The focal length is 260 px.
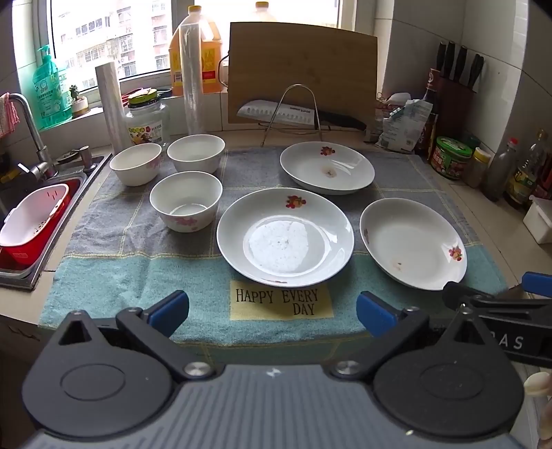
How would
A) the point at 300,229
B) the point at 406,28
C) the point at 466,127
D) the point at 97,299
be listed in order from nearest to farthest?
the point at 97,299 < the point at 300,229 < the point at 406,28 < the point at 466,127

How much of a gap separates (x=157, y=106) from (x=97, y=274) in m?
0.411

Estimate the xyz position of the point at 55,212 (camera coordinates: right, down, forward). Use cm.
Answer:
(-45.3, -3.8, 39.0)

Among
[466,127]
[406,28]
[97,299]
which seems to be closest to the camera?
[97,299]

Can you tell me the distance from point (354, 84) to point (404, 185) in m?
0.272

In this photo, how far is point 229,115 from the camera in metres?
0.545

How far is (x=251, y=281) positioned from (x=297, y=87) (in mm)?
447

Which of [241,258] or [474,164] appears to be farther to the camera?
[474,164]

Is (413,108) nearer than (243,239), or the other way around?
(243,239)

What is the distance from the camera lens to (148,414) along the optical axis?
0.130 ft

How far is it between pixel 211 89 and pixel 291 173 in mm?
337

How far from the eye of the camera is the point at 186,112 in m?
0.550

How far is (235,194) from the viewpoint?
1.466 feet

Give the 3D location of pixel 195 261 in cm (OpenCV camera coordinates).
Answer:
(-10.7, 4.2, 34.1)

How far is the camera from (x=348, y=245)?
0.328 m

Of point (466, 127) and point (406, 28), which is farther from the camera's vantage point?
point (466, 127)

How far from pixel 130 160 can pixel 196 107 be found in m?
0.198

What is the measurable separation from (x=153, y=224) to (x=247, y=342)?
24.4 cm

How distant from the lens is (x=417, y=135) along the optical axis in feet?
1.828

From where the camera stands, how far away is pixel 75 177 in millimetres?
514

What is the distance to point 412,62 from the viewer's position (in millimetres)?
532

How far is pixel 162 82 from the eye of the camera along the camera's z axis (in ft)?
2.069

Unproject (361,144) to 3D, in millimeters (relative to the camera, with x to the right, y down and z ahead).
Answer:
(231, -229, 625)
